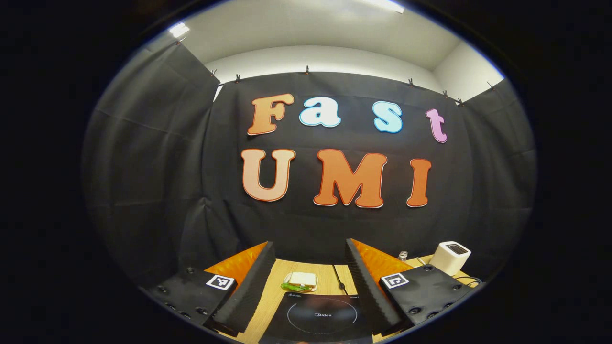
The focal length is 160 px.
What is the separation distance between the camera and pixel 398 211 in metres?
0.635

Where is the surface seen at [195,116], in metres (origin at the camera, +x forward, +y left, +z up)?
(0.697, 0.667, 0.394)

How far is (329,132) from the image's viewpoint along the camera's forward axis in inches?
28.01

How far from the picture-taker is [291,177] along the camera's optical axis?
723 mm

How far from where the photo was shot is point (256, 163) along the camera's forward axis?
749mm

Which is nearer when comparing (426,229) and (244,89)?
(426,229)

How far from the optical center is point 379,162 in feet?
2.167

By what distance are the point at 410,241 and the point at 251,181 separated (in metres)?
0.940

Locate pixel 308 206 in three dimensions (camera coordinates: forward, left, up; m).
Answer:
(0.706, -0.016, -0.181)

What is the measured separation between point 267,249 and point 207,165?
0.856 m

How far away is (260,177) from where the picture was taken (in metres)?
0.751

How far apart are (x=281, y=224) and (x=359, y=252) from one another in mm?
675

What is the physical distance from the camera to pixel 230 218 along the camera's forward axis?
0.781m

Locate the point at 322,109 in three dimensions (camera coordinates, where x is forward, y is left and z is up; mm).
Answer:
(728, -94, 377)

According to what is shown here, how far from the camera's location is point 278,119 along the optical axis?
758 mm

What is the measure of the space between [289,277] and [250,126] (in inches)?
34.67

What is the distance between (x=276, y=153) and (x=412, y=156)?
699 mm

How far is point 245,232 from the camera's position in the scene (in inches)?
29.58

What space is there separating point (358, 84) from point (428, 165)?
651mm
